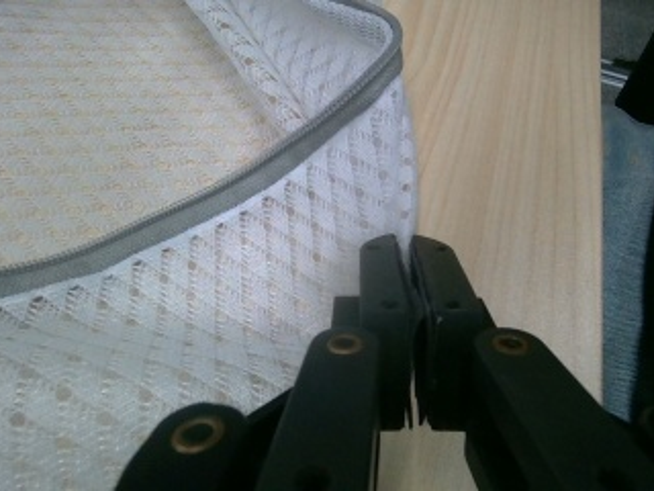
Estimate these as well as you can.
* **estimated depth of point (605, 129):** 21.5 cm
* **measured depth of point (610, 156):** 20.6 cm
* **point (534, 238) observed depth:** 12.9 cm
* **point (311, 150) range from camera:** 12.3 cm
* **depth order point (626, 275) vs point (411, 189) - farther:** Point (626, 275)
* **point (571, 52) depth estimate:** 16.0 cm
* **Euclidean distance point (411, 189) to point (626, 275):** 11.8 cm
